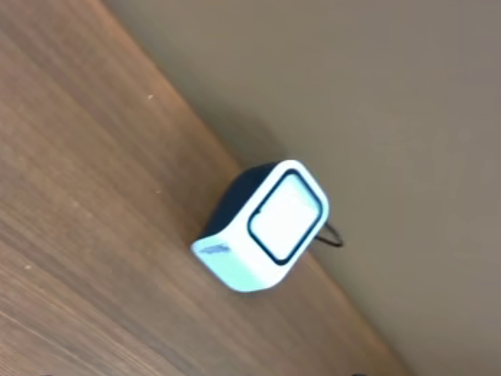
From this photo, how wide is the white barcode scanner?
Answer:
around 100mm
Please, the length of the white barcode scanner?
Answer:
around 142mm
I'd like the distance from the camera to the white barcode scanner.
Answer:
around 459mm
